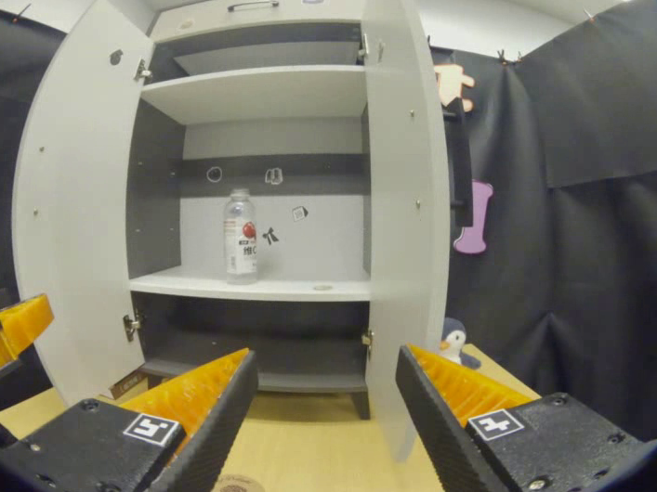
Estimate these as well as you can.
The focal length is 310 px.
The camera sees the point at (464, 385) at a depth of 10.2 centimeters.
The camera sees the point at (124, 184) at a depth of 45.8 centimeters.
The camera sees the point at (243, 148) at a depth of 72.2 centimeters.
The camera sees the point at (366, 286) at a depth of 54.7 centimeters.
